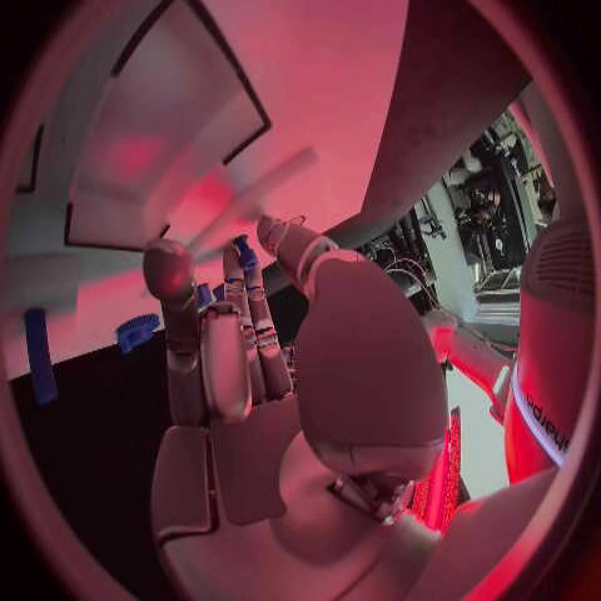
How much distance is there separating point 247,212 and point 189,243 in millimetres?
44

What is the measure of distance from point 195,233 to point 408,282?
1428 millimetres

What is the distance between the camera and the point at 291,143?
0.228 ft

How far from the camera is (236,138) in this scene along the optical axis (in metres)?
0.040

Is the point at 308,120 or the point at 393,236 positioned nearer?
the point at 308,120

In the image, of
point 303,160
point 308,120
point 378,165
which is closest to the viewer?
point 308,120

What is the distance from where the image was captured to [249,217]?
0.352 ft

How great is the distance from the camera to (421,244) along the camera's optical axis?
0.483 meters

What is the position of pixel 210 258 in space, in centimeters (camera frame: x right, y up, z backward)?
(-7.2, 2.8, -12.8)

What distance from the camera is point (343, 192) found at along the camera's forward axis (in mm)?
143

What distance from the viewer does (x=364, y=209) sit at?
226mm

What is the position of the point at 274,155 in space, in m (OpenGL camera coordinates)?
(-0.011, 0.059, -0.072)

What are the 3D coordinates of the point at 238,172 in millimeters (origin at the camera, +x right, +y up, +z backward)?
(-28, 50, -70)

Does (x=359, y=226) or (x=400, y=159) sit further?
(x=359, y=226)

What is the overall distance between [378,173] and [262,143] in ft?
0.431

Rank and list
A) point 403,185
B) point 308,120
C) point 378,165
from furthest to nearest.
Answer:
point 403,185 → point 378,165 → point 308,120

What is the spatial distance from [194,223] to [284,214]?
7.2cm

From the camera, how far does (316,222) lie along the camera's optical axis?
7.02 inches

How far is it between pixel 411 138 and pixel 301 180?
0.110m

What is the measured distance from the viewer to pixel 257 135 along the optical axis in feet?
0.130

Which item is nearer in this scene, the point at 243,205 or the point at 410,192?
the point at 243,205

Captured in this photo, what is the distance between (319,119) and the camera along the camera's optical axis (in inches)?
2.43

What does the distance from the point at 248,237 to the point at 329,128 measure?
8.8 cm
